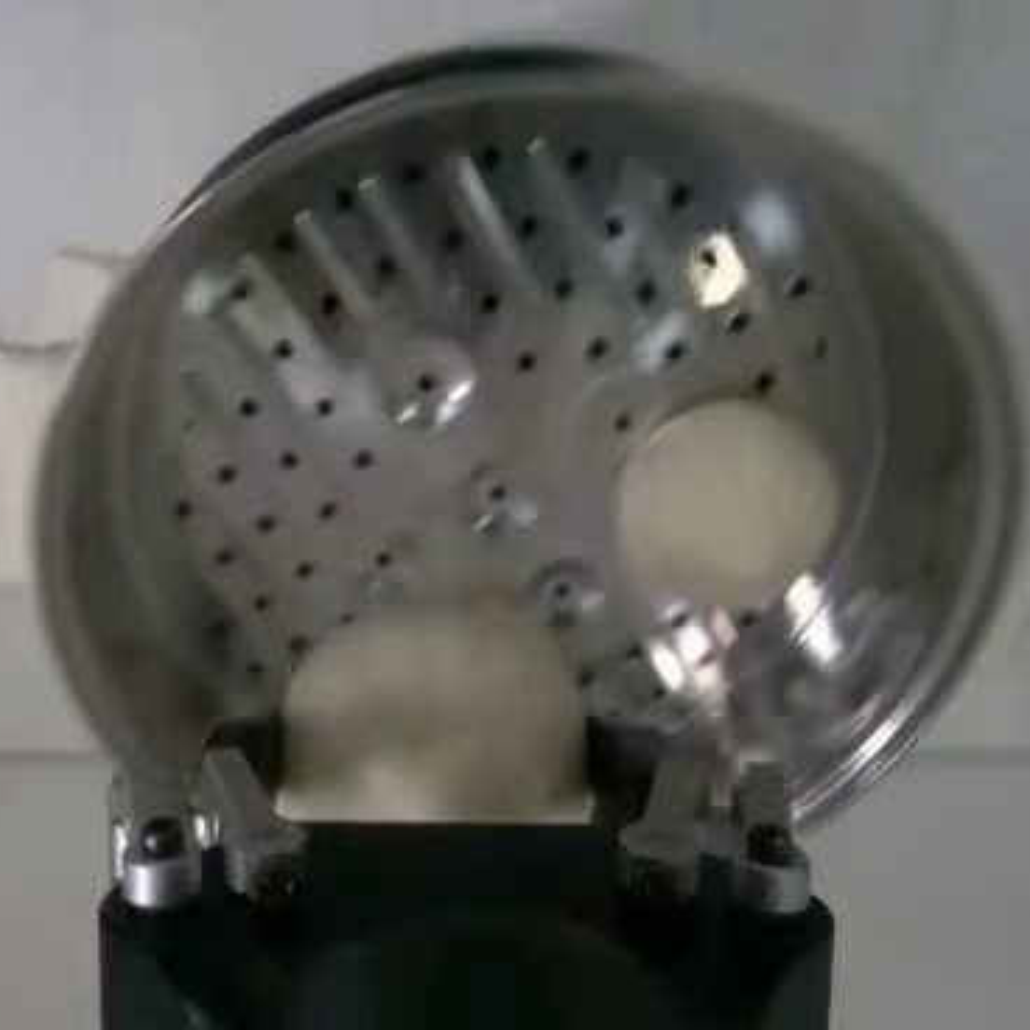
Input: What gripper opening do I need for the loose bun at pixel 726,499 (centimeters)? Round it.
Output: 8 centimeters
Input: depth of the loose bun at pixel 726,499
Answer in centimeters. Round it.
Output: 31 centimeters
